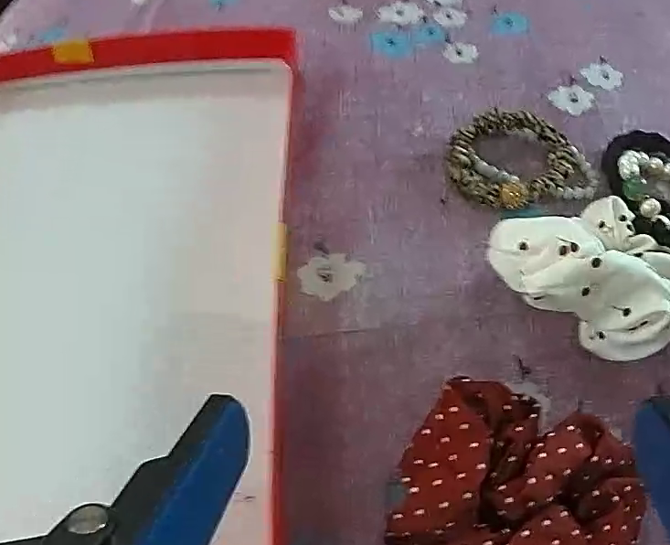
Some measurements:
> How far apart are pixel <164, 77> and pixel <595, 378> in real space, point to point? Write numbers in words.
twenty-seven centimetres
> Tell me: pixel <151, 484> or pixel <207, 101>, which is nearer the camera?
pixel <151, 484>
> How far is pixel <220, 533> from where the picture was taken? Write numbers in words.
nineteen centimetres
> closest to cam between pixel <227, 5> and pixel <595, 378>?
pixel <595, 378>
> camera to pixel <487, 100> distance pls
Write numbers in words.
twenty-nine centimetres
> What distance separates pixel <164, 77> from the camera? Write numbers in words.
thirty centimetres
